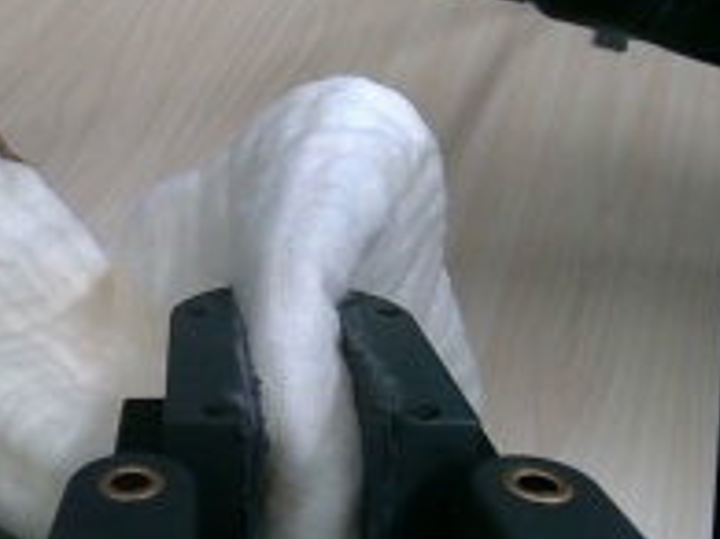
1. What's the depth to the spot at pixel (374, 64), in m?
0.520
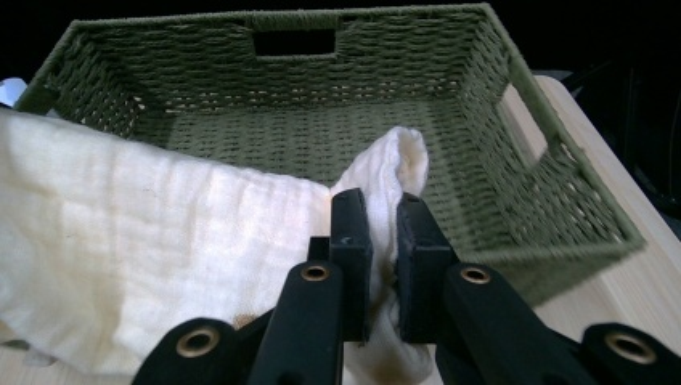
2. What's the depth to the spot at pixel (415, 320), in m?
0.077
